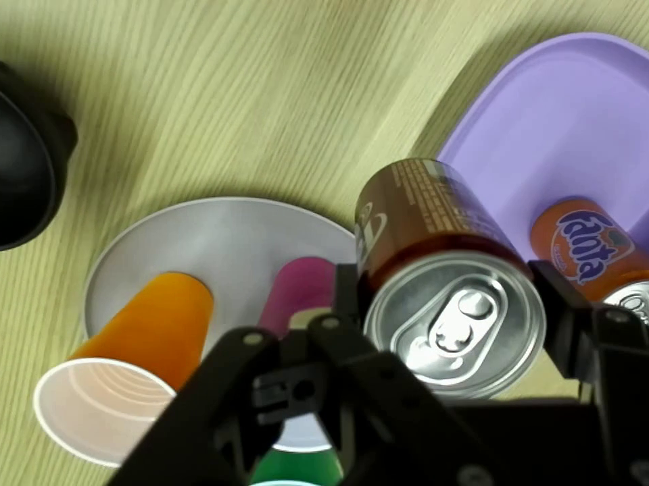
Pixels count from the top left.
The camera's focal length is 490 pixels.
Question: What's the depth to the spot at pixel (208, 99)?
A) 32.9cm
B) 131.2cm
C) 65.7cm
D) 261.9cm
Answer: A)

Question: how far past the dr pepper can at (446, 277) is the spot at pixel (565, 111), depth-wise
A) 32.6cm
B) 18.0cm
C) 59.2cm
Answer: B)

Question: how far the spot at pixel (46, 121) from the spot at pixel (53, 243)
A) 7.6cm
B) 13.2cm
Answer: B)

